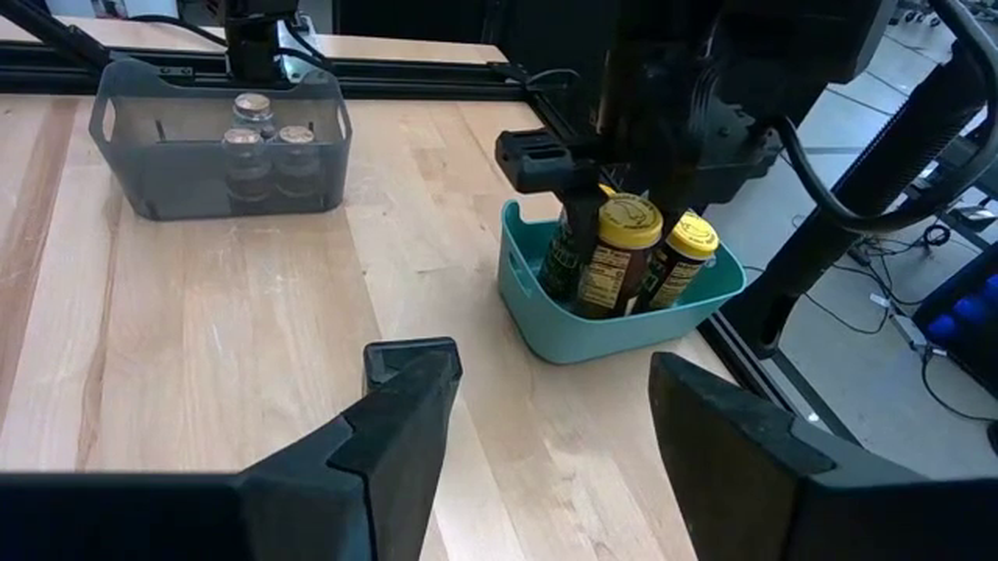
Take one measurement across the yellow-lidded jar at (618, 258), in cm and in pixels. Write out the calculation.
Physical size ≈ 3.9 cm
Edge pixels: (594, 252), (644, 265)
Size in the image = sqrt((644 - 594)^2 + (265 - 252)^2) = 52 px
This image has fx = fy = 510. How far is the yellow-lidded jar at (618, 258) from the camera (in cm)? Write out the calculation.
Distance = focal length * physical size / size in the image = 510 * 3.9 / 52 = 38.2 cm
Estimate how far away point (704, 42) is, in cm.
26.8
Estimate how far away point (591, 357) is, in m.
0.430
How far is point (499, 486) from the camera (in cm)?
34.7
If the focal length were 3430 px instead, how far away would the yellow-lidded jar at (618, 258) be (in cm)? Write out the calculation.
Distance = focal length * physical size / size in the image = 3430 * 3.9 / 52 = 257.2 cm
